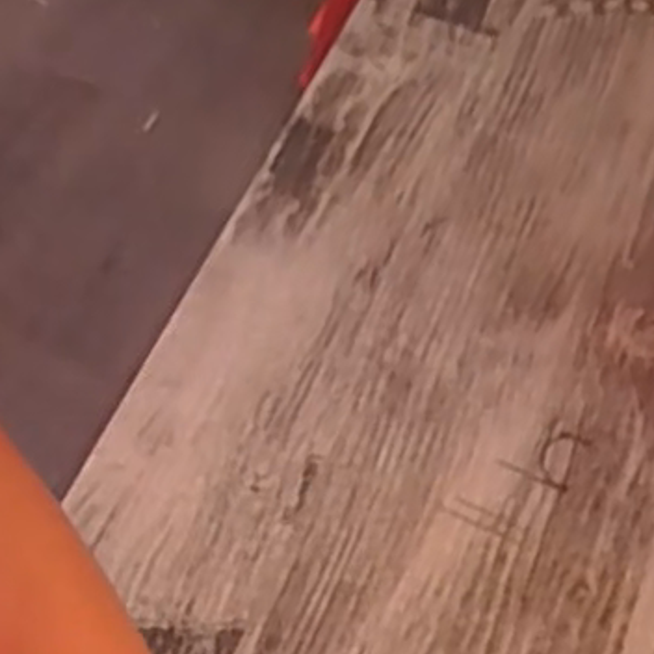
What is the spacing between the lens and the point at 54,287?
1.493 m

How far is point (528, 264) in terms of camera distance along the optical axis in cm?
57.8

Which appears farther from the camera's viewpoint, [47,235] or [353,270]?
[47,235]

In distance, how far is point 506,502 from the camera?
0.498m

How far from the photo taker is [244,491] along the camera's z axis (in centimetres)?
48.7

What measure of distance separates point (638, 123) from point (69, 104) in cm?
117.5

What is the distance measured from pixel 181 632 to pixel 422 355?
17.3cm

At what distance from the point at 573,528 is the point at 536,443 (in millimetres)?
42

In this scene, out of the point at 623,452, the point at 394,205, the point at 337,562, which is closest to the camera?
the point at 337,562

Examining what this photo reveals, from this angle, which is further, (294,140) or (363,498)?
(294,140)

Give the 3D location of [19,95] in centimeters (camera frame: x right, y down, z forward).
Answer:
(-45.4, -34.2, 171.1)

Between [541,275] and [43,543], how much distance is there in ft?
0.953

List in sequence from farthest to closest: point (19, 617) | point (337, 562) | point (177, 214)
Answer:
point (177, 214) → point (337, 562) → point (19, 617)

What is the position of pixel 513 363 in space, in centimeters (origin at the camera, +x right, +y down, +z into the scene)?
(8.5, 1.7, 54.2)

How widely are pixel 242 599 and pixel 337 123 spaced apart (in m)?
0.271

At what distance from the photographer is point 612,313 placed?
1.862ft

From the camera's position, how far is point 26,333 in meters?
1.441

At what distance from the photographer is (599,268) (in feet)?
1.908

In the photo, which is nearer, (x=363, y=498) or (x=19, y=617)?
(x=19, y=617)

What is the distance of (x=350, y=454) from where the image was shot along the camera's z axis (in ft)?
1.655

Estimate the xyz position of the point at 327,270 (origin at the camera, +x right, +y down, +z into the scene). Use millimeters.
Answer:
(0, -27, 564)

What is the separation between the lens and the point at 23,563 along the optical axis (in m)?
0.376

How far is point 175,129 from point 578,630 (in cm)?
128.4
